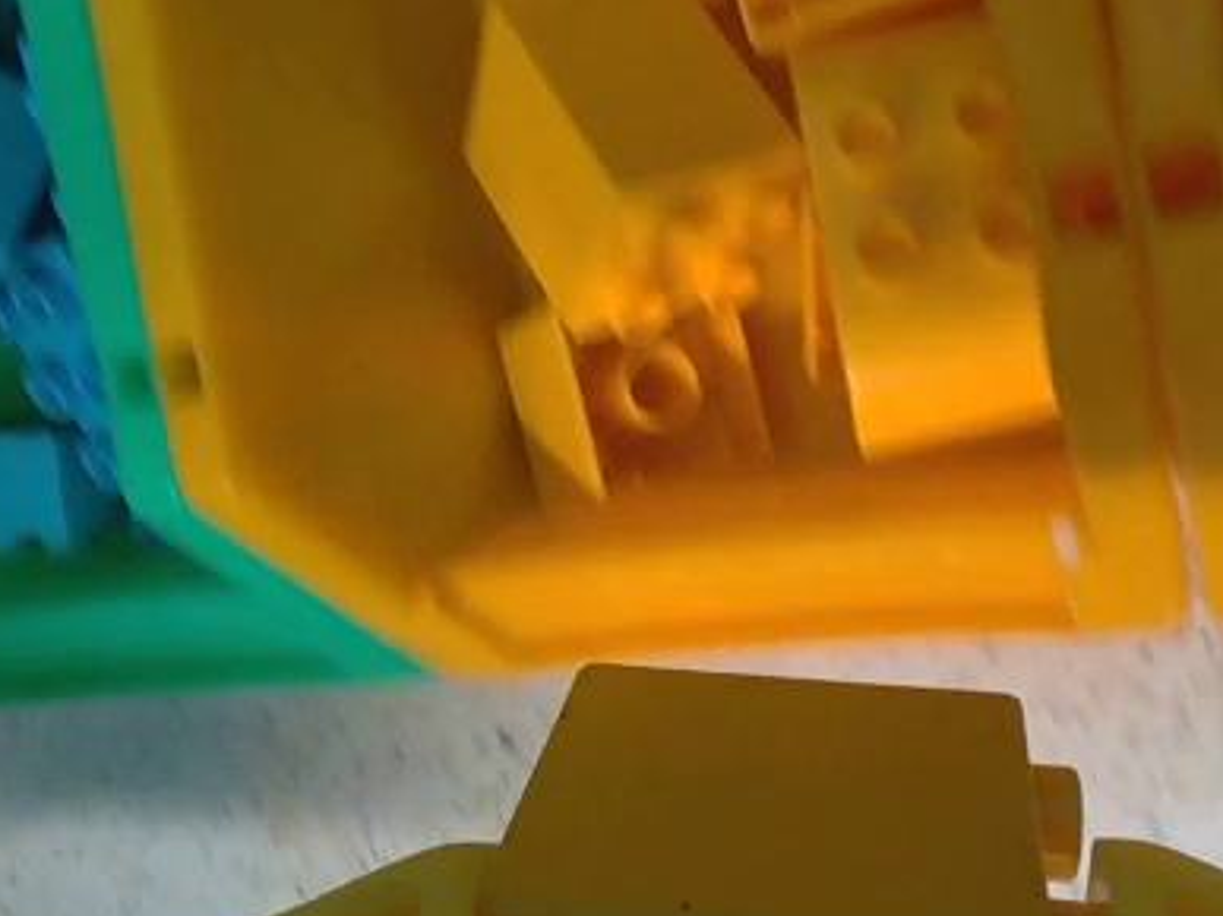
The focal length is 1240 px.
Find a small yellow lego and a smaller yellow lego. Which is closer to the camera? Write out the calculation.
Small yellow lego: pixel (636, 162), depth ≈ 17.0 cm
Smaller yellow lego: pixel (617, 412), depth ≈ 19.7 cm
Compare the depths: 17.0 < 19.7
Answer: small yellow lego
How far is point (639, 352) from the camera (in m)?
0.196
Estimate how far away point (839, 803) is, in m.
0.092
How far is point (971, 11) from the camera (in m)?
0.176
